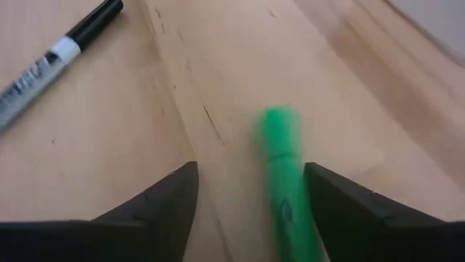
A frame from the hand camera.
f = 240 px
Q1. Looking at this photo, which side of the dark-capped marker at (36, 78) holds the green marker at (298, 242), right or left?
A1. right

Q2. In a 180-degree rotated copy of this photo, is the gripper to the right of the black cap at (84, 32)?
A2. no

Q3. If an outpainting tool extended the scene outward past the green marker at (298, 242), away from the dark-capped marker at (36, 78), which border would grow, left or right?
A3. right

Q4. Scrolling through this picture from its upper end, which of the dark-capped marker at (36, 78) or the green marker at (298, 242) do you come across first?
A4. the dark-capped marker

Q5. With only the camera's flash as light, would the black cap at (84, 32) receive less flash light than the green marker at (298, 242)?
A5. yes

